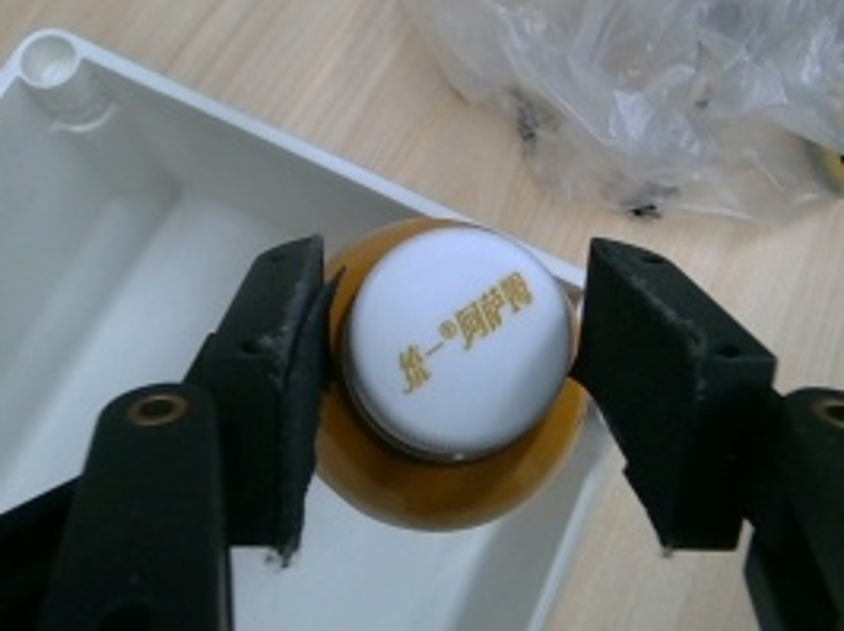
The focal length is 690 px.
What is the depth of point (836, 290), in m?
0.267
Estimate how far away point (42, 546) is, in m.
0.064
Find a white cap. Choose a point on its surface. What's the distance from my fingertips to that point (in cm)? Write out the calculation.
Where the fingertips would meet: at (455, 296), depth ≈ 11.4 cm
White cap: at (458, 328), depth ≈ 8.8 cm
Ahead = object depth - fingertip depth = 8.8 - 11.4 = -2.6 cm
Right of the fingertips ≈ -0.2 cm
Down from the fingertips ≈ 0.2 cm
Distance = √(ahead² + right² + down²) = √((-2.6)² + (-0.2)² + 0.2²) = 2.6 cm
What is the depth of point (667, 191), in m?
0.255
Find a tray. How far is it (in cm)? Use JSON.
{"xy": [42, 283], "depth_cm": 24.7}
